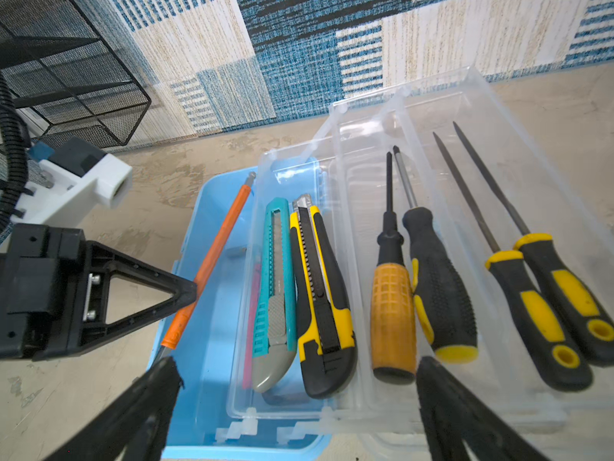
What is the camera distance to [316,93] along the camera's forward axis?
1.595 ft

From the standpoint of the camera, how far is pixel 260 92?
0.496 meters

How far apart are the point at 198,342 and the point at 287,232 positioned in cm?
15.3

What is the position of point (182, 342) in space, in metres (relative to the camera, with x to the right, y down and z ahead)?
(-0.122, 0.103, 0.252)

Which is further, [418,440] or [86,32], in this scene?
[86,32]

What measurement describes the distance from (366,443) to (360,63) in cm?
48.1

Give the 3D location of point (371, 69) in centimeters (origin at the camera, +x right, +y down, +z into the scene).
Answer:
(10.9, -25.6, 44.3)

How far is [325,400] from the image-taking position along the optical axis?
15.9 cm

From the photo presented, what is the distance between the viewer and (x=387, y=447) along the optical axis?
8.08 inches

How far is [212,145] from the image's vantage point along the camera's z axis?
1.708ft

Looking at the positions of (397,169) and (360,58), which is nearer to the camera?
(397,169)

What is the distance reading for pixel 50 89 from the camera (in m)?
0.540

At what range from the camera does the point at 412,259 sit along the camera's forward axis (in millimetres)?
153

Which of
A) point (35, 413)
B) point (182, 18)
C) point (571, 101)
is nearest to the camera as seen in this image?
point (35, 413)

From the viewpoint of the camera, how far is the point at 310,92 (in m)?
0.484

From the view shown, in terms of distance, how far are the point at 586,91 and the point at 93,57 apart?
2.617 ft

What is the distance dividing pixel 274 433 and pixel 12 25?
762 mm

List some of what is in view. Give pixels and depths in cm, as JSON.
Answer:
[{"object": "yellow-and-black utility knife", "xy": [321, 304], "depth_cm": 18.3}, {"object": "knobbly black-handled screwdriver", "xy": [443, 287], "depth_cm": 13.0}, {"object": "ribbed teal utility knife", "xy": [276, 279], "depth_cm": 21.2}, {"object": "orange-handled screwdriver", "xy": [393, 315], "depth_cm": 13.1}]
